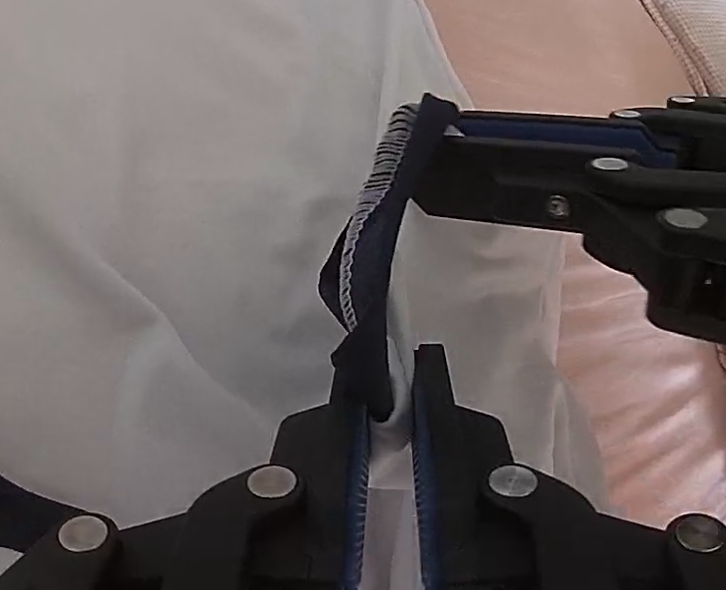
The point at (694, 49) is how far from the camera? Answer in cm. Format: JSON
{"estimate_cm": 47.1}
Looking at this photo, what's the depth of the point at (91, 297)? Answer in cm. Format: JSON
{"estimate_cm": 15.2}
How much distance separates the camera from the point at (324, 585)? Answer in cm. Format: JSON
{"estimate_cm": 7.3}
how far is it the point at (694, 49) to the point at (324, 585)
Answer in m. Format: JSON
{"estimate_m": 0.566}
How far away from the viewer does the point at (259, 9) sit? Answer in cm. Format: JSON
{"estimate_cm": 21.1}
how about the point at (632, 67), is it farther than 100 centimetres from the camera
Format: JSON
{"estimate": false}
